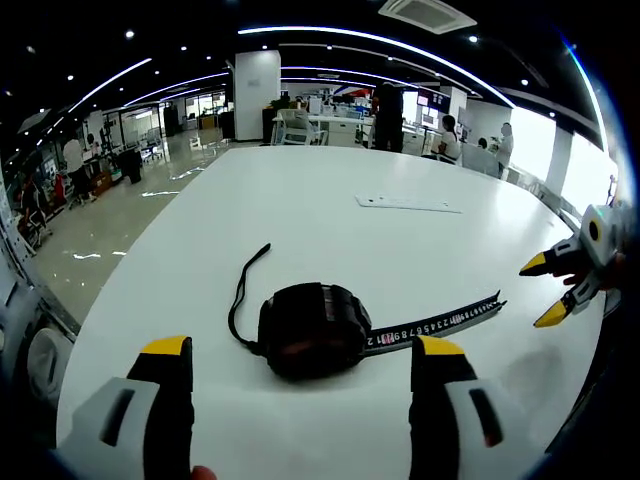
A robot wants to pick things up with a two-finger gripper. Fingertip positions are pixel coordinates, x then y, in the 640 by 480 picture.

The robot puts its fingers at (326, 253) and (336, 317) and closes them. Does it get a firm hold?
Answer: No

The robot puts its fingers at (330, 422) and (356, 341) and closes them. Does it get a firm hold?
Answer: No

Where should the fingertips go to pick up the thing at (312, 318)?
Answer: [[345, 370], [367, 302]]

